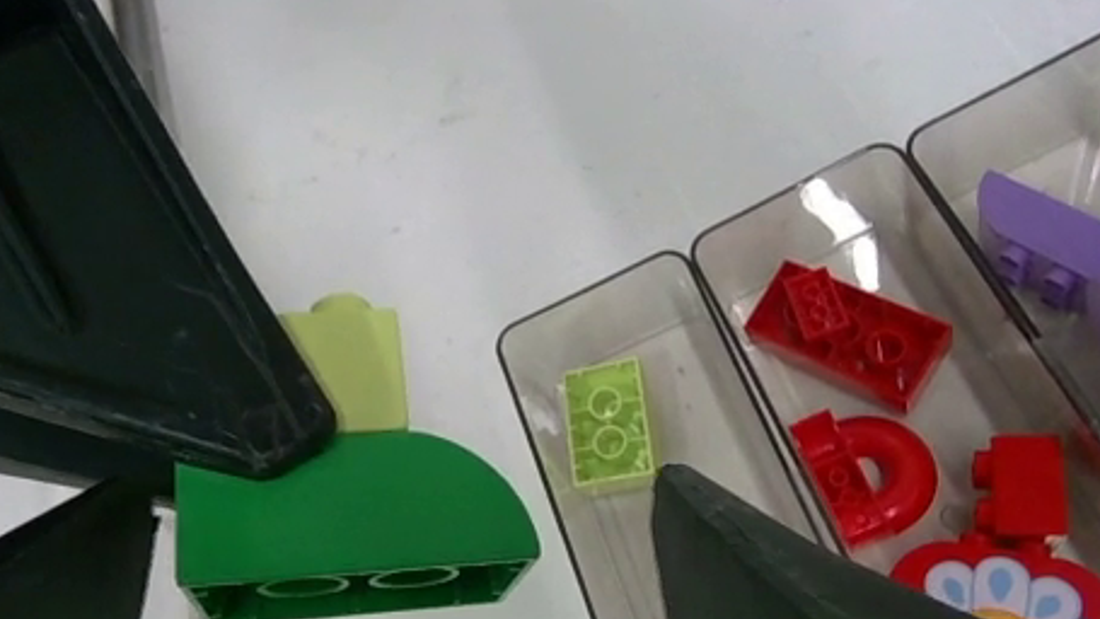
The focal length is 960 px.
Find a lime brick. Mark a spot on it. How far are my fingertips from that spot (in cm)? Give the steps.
Where the fingertips would meet: pixel (401, 491), depth ≈ 14.9 cm
Lime brick: pixel (605, 426), depth ≈ 37.4 cm
Ahead = object depth − fingertip depth = 37.4 − 14.9 = 22.5 cm
Right of the fingertips ≈ 7.2 cm
Down from the fingertips ≈ 0.4 cm
Straight-line distance = √(ahead² + right² + down²) = √(22.5² + 7.2² + 0.4²) = 23.6 cm
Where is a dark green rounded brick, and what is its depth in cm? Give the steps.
Position in the image: (359, 518)
Opposite edges: (176, 540), (525, 508)
Apparent size = √((525 − 176)² + (540 − 508)²) = 350 px
Physical size ≈ 4.6 cm
Distance from the camera = focal length × physical size / apparent size = 960 × 4.6 / 350 = 12.6 cm
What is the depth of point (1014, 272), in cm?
32.8
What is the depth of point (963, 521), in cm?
32.8
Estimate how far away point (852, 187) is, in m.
0.356
